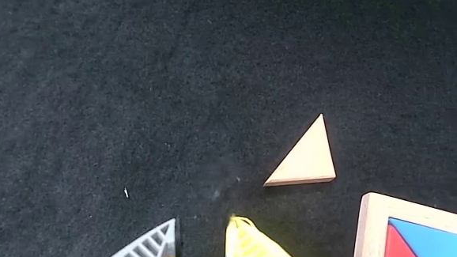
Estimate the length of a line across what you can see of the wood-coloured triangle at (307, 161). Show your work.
Real size ≈ 2.4 cm
Edges: (291, 148), (330, 180)
Apparent size = √((330 - 291)² + (180 - 148)²) = 50 px
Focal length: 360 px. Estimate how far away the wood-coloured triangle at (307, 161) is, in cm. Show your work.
Distance from the camera = focal length × real size / apparent size = 360 × 2.4 / 50 = 17.3 cm
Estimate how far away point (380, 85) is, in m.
0.197
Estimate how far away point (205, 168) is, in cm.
17.9
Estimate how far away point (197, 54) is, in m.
0.199
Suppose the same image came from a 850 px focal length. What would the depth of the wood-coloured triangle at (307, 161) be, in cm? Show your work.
Distance from the camera = focal length × real size / apparent size = 850 × 2.4 / 50 = 40.8 cm
